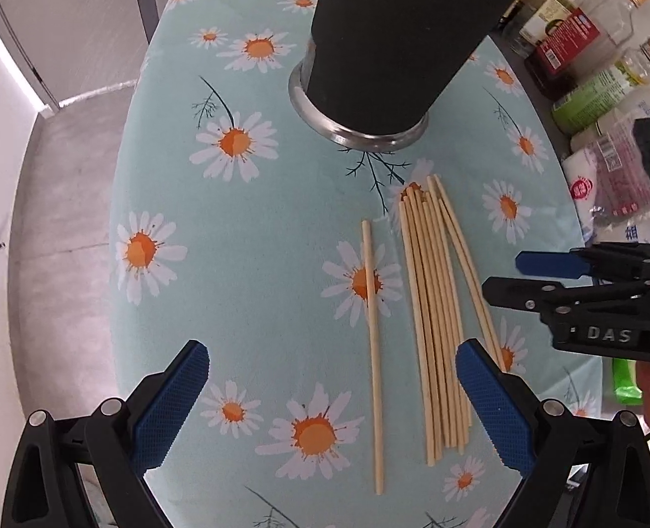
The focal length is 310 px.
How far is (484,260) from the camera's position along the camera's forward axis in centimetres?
22.0

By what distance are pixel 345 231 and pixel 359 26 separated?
12.8 centimetres

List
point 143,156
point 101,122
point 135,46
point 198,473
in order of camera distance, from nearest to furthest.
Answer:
point 198,473 < point 143,156 < point 135,46 < point 101,122

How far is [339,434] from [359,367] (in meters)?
0.047

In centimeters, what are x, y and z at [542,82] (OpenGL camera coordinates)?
(30.2, 25.4, -29.3)

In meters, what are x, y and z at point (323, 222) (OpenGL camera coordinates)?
(-0.001, 0.027, -0.200)

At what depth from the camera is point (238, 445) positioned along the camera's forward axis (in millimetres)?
162

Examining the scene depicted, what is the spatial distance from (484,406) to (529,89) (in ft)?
1.355

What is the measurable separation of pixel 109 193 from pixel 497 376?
132.5 centimetres

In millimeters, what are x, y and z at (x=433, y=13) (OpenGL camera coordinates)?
(50, 118, -103)

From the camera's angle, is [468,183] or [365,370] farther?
[468,183]

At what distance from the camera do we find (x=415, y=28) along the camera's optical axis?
11.4 centimetres

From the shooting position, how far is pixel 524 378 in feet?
0.685

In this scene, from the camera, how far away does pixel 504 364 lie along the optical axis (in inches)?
8.06

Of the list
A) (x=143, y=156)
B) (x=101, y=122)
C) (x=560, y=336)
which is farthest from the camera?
(x=101, y=122)

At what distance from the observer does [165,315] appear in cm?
16.9

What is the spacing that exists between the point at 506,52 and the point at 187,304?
489mm

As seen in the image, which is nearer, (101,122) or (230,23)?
(230,23)

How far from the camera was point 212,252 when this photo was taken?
0.183 meters

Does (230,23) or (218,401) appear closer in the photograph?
(218,401)

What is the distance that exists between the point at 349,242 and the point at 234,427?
14.0cm

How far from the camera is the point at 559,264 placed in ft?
0.568

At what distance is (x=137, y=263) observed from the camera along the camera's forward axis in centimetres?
17.1
